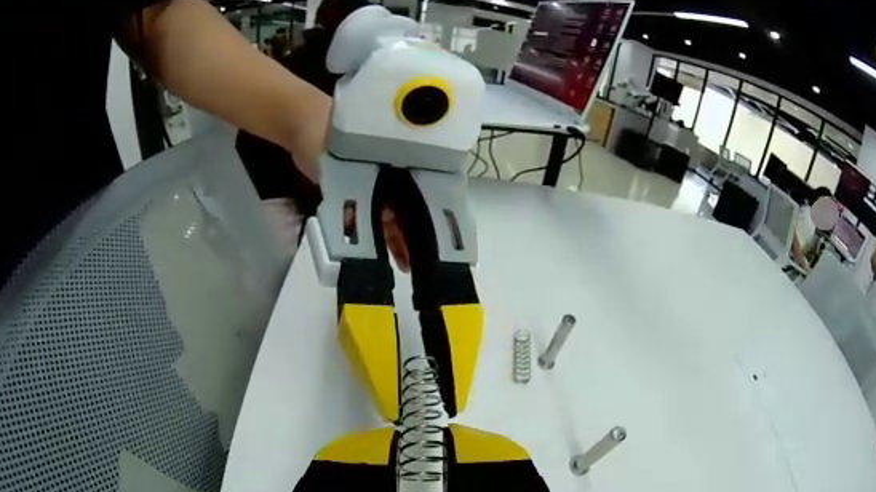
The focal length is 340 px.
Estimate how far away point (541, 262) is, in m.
0.410
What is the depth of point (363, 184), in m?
0.162
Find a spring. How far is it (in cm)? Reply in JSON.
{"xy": [422, 448], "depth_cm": 11.4}
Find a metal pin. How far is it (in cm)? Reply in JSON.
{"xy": [582, 462], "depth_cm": 19.6}
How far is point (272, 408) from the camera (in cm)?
22.8
